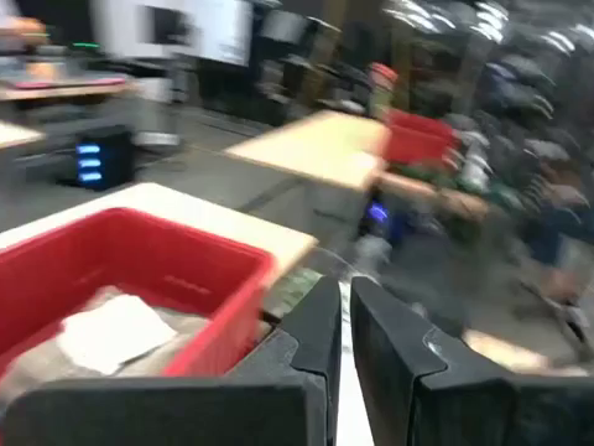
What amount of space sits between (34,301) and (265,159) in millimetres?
1678

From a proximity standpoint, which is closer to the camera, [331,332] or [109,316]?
[331,332]

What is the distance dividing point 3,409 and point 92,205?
855mm

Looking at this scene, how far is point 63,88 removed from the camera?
9.315 ft

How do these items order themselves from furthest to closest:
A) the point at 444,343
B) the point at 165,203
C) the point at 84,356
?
1. the point at 165,203
2. the point at 84,356
3. the point at 444,343

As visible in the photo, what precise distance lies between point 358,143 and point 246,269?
7.259 feet

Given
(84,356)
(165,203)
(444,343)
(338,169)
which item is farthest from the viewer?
(338,169)

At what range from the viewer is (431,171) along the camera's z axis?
2.572 metres

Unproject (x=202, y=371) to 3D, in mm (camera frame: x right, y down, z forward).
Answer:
(-151, 236, 638)

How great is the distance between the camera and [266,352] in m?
0.066

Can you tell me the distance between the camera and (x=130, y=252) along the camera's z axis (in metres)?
0.930

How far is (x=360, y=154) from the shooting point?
263.9 centimetres

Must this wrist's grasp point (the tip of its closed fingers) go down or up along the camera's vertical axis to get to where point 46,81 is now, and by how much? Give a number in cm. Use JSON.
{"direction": "up", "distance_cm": 102.1}

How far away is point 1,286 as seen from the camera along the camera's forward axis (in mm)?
699

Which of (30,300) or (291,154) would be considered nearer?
(30,300)

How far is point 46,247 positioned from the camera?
76.8 cm

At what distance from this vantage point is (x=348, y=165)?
7.935 feet

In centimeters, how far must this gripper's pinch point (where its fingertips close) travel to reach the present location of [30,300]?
83.5

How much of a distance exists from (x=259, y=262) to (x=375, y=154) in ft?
6.608

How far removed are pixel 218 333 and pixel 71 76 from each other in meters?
3.150

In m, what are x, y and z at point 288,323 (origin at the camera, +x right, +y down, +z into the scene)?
(-0.002, 0.019, 0.077)

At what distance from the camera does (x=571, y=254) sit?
2517 millimetres

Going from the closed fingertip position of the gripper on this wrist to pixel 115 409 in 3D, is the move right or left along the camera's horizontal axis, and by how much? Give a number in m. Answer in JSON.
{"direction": "left", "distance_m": 0.029}

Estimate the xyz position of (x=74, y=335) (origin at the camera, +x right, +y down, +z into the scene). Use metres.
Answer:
(-0.391, 0.197, 0.707)

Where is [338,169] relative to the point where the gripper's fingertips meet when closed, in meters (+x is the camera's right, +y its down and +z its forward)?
(0.229, -0.332, 2.219)

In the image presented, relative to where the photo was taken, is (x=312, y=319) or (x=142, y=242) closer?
(x=312, y=319)

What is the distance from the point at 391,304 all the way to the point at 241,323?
711 mm
